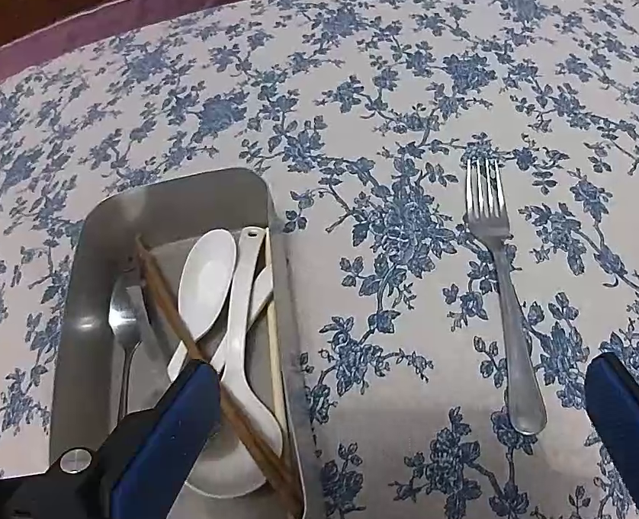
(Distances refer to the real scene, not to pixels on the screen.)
How far is the point at column 615, row 173 to the point at column 117, row 307? A rough figure will do. Answer in a sentence. Between the point at column 615, row 173 and the point at column 117, row 307, the distance is 14 inches.
Pick the farther one: the point at column 290, row 104 or the point at column 454, row 398. Answer in a sentence. Of the point at column 290, row 104 and the point at column 454, row 398, the one with the larger depth is the point at column 290, row 104.
what is distance of the point at column 146, row 126 to the camera
A rough figure will do. Answer in a sentence. The point at column 146, row 126 lies at roughly 16 inches from the camera.
Between the point at column 117, row 307 and the point at column 616, row 321, which is nearer the lens? Answer in a sentence. In the comparison between the point at column 616, row 321 and the point at column 117, row 307, the closer to the camera is the point at column 616, row 321.
Give an estimate of the distance between the point at column 217, row 235 and the point at column 290, row 104. A rough figure will do. Answer in a sentence. The distance separating the point at column 217, row 235 and the point at column 290, row 104 is roughly 7 inches.
